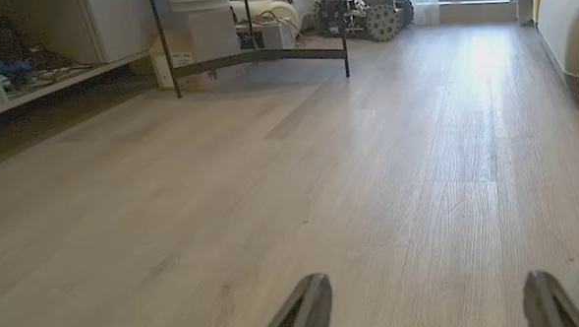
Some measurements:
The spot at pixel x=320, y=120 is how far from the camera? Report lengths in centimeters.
171.6cm
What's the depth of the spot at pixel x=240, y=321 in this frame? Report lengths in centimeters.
82.1cm
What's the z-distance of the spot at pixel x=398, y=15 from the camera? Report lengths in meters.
3.202m
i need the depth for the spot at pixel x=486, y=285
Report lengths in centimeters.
76.2cm
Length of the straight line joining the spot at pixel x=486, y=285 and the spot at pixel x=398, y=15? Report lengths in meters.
2.733m
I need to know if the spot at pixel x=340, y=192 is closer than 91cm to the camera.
no
